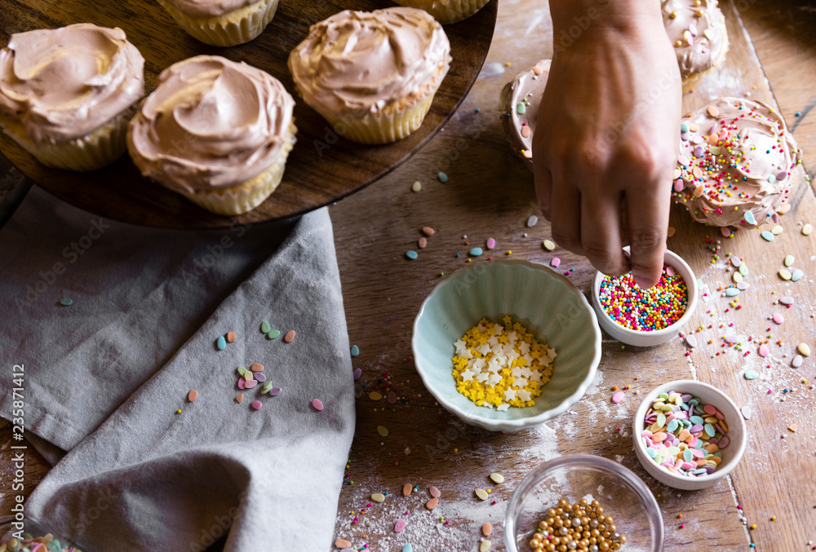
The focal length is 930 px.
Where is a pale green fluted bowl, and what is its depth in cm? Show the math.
Pixel: (524, 306)
Endpoints: (414, 326), (599, 346)
Apparent span = sqrt((599 - 414)^2 + (346 - 326)^2) = 186 px
Real span ≈ 10.9 cm
Depth = focal length * real span / apparent span = 930 * 10.9 / 186 = 54.5 cm
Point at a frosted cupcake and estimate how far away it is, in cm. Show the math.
Pixel: (215, 134)
Endpoints: (134, 117), (290, 148)
Apparent span = sqrt((290 - 134)^2 + (148 - 117)^2) = 159 px
Real span ≈ 8.1 cm
Depth = focal length * real span / apparent span = 930 * 8.1 / 159 = 47.4 cm
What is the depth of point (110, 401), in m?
0.549
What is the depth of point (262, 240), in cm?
58.0
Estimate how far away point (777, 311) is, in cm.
56.3
